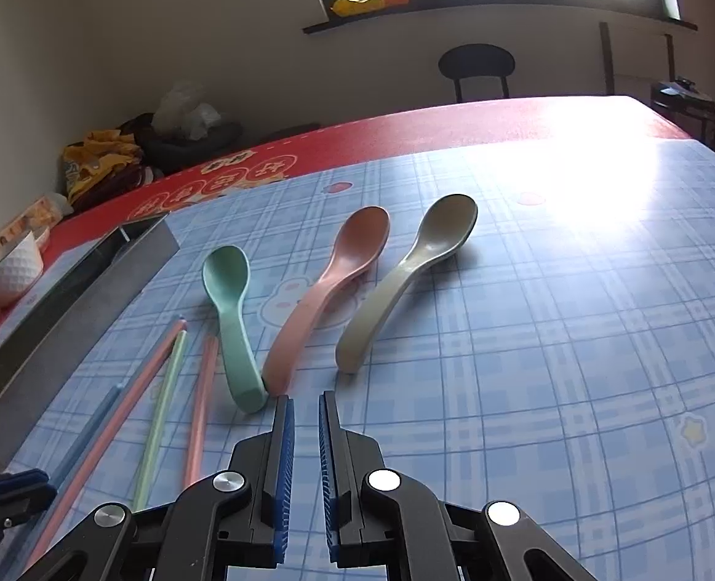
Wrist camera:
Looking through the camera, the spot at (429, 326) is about 7.7 in away.
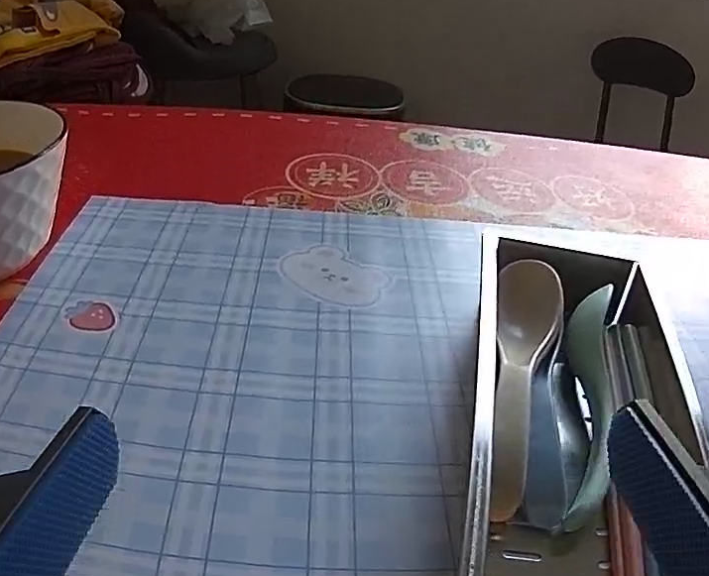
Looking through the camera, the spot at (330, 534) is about 8.2 in away.
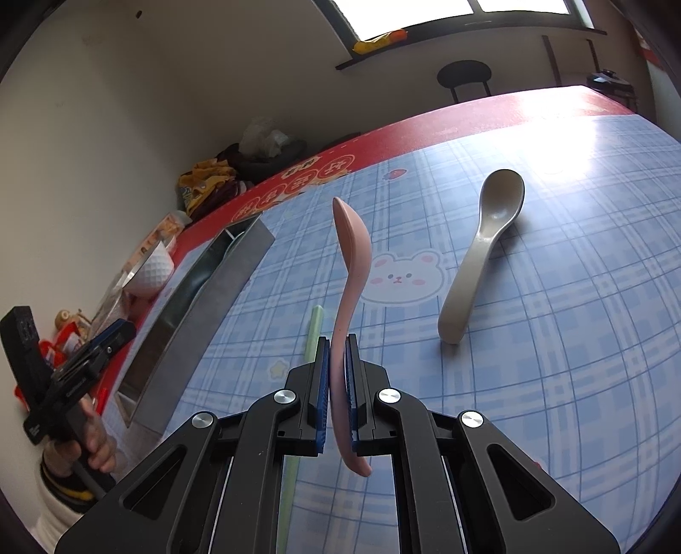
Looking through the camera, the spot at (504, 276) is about 5.4 in away.
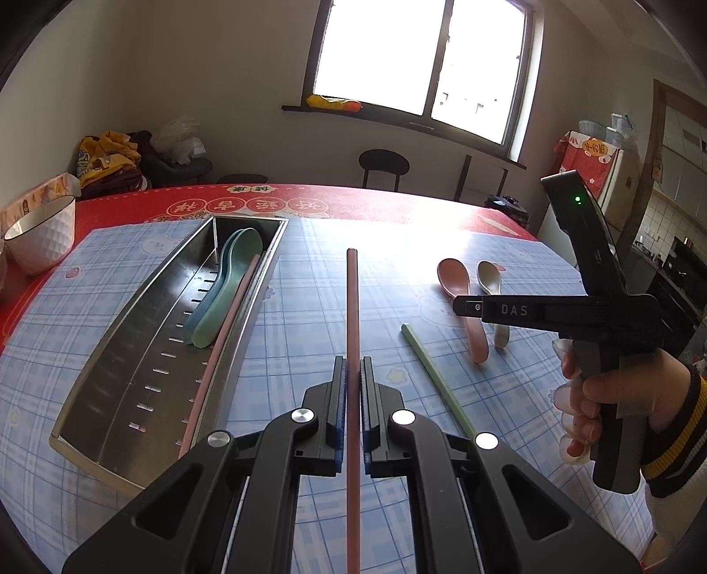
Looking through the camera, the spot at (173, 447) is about 4.5 in away.
